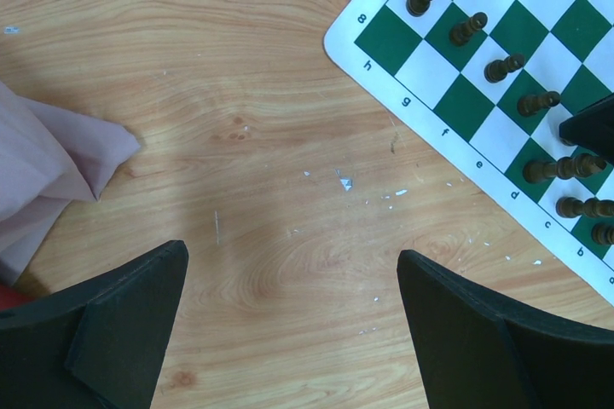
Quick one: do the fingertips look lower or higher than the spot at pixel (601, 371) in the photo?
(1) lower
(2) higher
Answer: 2
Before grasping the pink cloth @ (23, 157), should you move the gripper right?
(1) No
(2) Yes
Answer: 1
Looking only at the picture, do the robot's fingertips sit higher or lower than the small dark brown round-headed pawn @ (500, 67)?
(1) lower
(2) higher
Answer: 1
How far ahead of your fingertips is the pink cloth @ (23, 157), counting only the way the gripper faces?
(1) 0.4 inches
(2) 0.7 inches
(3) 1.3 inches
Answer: 3
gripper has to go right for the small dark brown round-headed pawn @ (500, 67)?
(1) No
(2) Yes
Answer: 2
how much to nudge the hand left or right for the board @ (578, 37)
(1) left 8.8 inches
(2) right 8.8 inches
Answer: 2
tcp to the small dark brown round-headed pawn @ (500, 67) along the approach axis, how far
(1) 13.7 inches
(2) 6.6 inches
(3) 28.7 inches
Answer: 2
